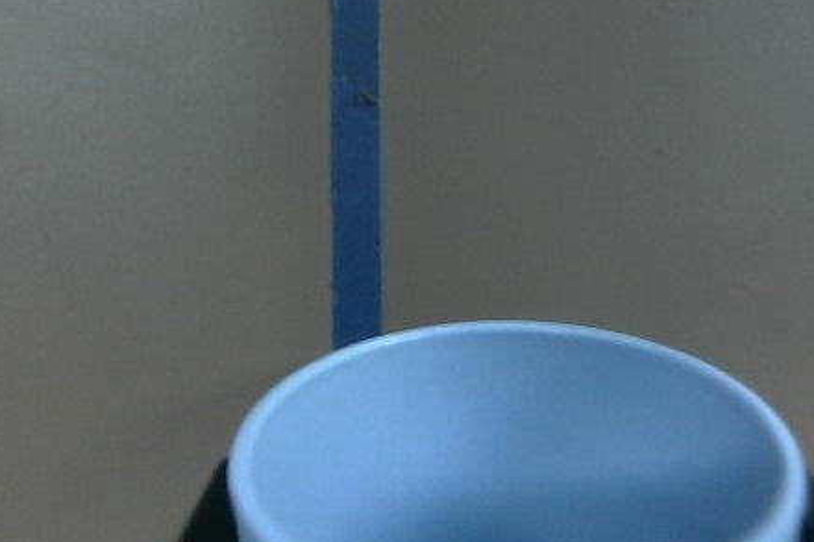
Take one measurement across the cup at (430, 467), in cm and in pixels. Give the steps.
Real size ≈ 9.4 cm
Edge pixels: (230, 467), (803, 467)
Size in pixels = 803 - 230 = 573 px
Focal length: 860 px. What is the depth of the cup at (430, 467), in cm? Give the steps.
Depth = focal length * real size / size in pixels = 860 * 9.4 / 573 = 14.1 cm
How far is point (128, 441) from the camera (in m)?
0.174
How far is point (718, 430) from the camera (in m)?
0.142
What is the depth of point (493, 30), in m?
0.184
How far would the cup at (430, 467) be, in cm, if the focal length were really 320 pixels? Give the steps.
Depth = focal length * real size / size in pixels = 320 * 9.4 / 573 = 5.2 cm
